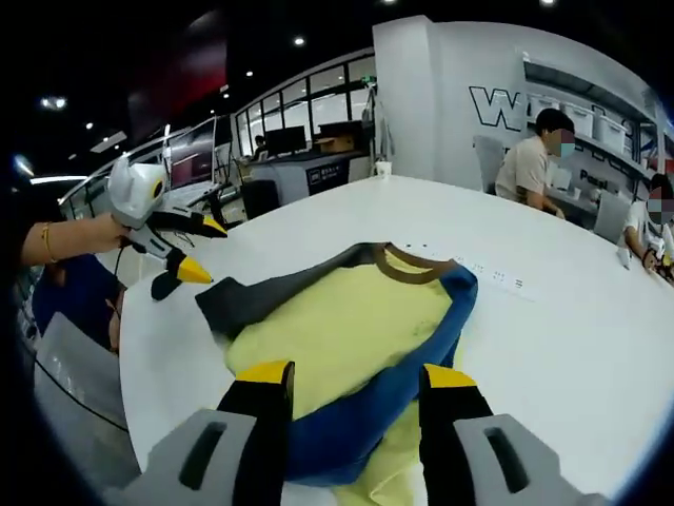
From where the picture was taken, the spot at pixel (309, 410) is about 166 mm away.
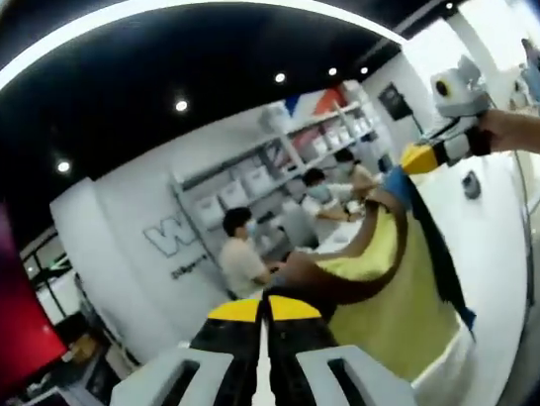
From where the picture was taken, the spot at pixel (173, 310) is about 2230 mm away.
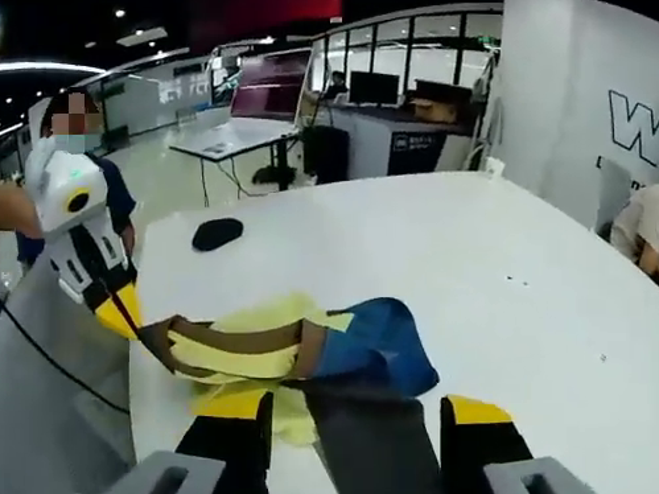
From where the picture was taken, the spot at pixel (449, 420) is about 75 mm away.
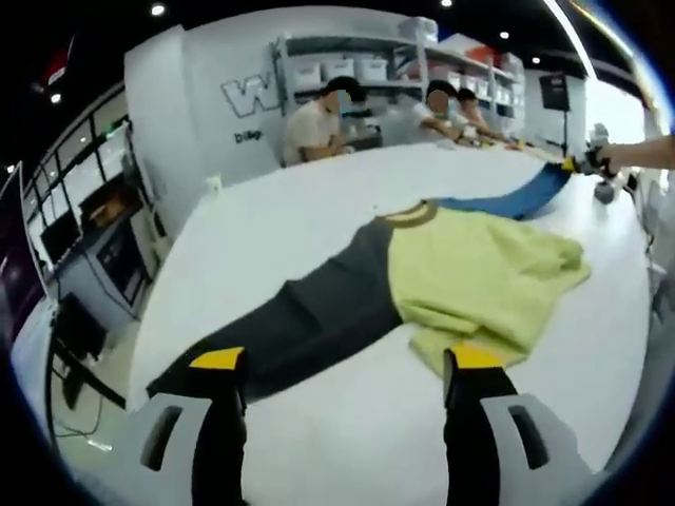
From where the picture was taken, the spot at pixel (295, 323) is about 239 mm away.
